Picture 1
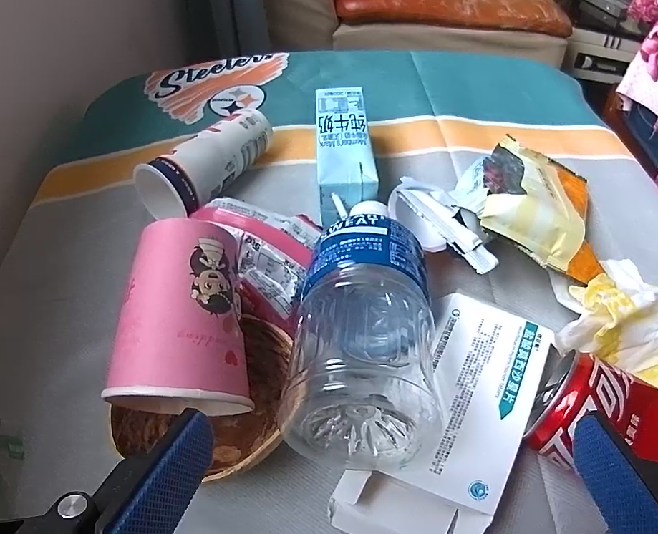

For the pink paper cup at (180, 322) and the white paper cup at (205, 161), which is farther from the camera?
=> white paper cup
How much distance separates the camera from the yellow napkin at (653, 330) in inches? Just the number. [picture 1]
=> 7.5
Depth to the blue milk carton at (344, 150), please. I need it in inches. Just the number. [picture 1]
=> 11.1
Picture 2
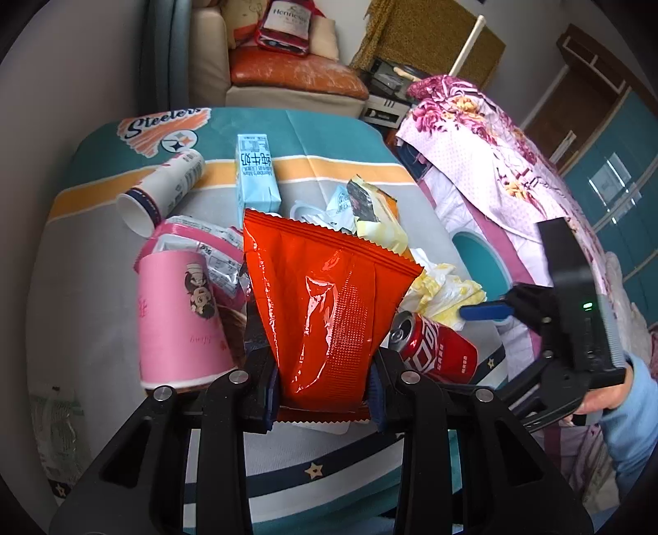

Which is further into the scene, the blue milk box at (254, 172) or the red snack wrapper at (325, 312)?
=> blue milk box
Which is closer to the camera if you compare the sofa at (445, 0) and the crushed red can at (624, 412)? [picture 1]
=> crushed red can
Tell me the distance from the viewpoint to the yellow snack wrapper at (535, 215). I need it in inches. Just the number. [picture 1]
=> 8.7
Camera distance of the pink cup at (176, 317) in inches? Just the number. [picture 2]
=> 5.1
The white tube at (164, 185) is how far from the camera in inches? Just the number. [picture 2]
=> 8.2
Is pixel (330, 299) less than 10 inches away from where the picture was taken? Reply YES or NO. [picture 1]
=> YES
